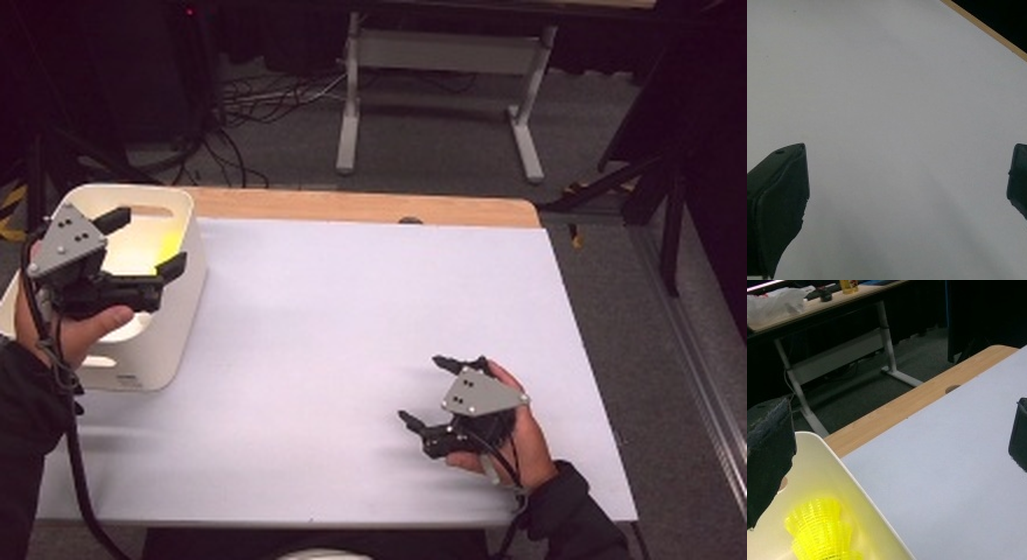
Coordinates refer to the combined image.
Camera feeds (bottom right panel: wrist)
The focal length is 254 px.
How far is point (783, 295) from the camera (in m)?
1.06
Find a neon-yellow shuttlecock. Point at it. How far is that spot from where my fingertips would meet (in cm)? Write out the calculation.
Where the fingertips would meet: at (907, 424), depth ≈ 11.2 cm
Neon-yellow shuttlecock: at (817, 528), depth ≈ 26.4 cm
Ahead = object depth - fingertip depth = 26.4 - 11.2 = 15.2 cm
Right of the fingertips ≈ -8.0 cm
Down from the fingertips ≈ 11.1 cm
Straight-line distance = √(ahead² + right² + down²) = √(15.2² + (-8.0)² + 11.1²) = 20.5 cm
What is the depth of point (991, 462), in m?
0.36
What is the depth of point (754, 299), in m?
1.03
